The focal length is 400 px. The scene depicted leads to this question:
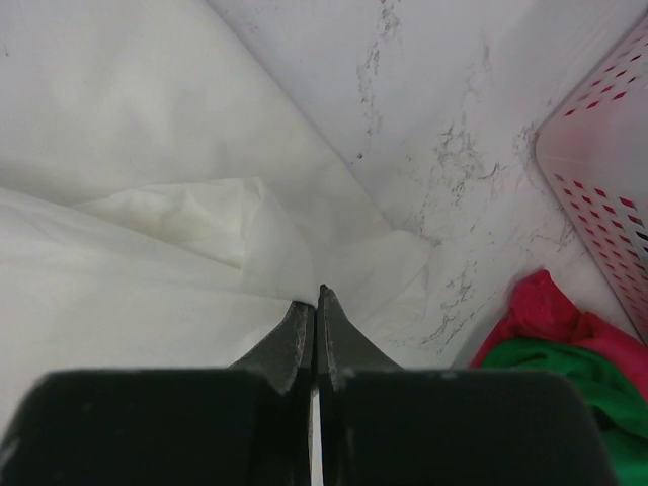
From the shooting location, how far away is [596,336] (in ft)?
0.739

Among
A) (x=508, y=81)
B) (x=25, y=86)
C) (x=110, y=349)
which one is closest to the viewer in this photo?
(x=25, y=86)

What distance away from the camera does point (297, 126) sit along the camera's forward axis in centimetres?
17.6

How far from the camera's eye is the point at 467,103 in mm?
200

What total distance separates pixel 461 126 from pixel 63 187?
18.4 centimetres

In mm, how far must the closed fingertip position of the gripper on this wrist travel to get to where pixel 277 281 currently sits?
36

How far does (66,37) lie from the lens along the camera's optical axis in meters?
0.143

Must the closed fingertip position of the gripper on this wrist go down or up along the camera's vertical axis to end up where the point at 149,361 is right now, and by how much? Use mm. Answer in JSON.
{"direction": "down", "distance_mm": 35}

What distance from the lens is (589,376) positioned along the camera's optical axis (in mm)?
211

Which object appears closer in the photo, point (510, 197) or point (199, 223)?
point (199, 223)

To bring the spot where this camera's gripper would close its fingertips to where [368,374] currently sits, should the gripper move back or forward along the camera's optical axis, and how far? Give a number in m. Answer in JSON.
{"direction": "back", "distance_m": 0.115}

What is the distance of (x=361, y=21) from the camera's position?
0.574 ft

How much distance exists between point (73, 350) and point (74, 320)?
15 millimetres

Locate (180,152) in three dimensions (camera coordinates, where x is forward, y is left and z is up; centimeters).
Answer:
(16.4, 5.9, 3.8)

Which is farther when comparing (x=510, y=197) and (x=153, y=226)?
(x=510, y=197)

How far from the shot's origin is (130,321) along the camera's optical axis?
6.96 inches

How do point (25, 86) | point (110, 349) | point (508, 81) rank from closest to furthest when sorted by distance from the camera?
point (25, 86) → point (110, 349) → point (508, 81)

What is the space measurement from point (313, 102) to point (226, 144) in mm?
43

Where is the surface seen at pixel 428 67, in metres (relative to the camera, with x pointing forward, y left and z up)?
(0.189, -0.051, 0.085)

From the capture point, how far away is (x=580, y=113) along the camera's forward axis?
182mm

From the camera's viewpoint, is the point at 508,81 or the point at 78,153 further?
the point at 508,81

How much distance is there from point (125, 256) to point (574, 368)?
23.0cm

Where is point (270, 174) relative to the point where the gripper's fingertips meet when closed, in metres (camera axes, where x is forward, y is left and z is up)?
(0.028, 0.021, 0.052)

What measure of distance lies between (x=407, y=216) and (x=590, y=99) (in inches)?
3.96

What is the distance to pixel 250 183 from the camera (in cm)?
17.4

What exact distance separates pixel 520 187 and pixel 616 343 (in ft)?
0.348

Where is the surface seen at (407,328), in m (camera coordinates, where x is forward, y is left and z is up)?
(0.220, -0.047, -0.047)
